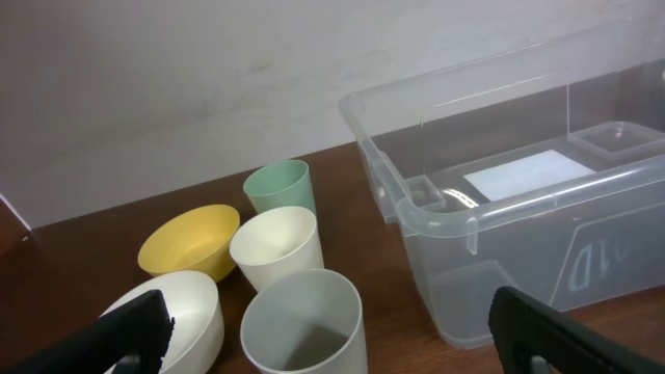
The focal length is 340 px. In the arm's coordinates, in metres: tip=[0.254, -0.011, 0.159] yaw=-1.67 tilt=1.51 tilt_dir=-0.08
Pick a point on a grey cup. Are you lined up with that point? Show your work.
Grey cup: at (303, 322)
Going straight down, the gripper lands: below the image
Gap right in the image ≈ -0.051 m
Gap up in the image ≈ 0.101 m
Image right, in the arm's axes = (cos(yaw), sin(yaw)) = (cos(-1.67), sin(-1.67)) = (-0.099, -0.995)
Image up, in the arm's axes = (-sin(yaw), cos(yaw)) = (0.995, -0.099)
Move = gap right × image right + gap up × image up = -0.051 × (-0.099, -0.995) + 0.101 × (0.995, -0.099) = (0.106, 0.041) m
New position = tip + move = (0.254, -0.011) + (0.106, 0.041) = (0.360, 0.030) m
Length of the move = √(0.106² + 0.041²) = 0.114 m
Lined up (within 0.02 m)? 0.114 ≥ 0.02, so no
